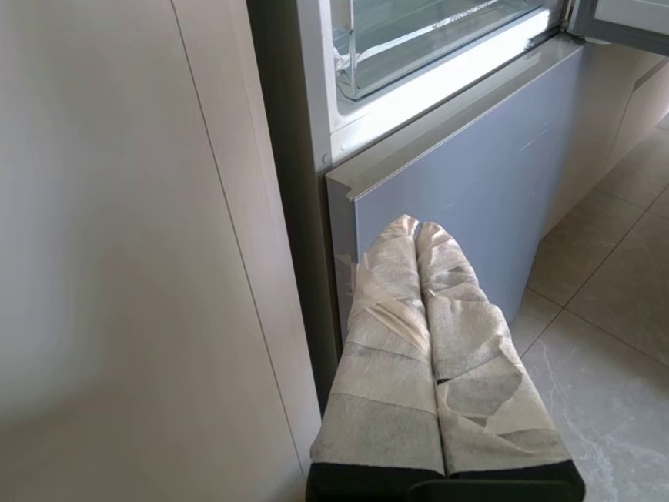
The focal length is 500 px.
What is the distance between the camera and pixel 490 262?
3.157 ft

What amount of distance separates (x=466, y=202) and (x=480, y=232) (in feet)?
0.384

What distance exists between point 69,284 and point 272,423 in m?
0.465

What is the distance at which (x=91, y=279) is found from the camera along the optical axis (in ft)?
1.481

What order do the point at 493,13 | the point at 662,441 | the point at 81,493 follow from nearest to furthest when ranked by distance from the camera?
the point at 81,493 < the point at 493,13 < the point at 662,441

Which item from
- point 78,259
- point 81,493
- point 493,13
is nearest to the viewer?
point 78,259

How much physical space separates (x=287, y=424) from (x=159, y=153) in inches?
22.09

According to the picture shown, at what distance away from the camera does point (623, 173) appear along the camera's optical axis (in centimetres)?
179.8

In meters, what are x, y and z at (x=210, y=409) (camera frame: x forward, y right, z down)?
(0.670, -0.161, 0.207)

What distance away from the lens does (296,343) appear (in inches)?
29.62

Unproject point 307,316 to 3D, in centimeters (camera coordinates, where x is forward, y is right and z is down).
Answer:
(76.4, -4.0, 9.8)

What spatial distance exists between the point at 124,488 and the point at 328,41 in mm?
555

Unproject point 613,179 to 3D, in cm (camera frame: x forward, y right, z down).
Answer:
(177.8, 100.2, -25.7)

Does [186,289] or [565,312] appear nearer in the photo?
[186,289]

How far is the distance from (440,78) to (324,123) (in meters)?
0.207

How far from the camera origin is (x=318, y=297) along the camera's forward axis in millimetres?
727

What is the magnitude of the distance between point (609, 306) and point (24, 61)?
1454mm

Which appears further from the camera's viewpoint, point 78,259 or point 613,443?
point 613,443

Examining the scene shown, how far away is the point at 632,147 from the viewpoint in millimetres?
1782

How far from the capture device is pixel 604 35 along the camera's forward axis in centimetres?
78.2

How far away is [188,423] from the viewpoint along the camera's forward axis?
65.0 cm

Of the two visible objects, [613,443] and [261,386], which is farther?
[613,443]

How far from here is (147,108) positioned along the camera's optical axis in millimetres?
413
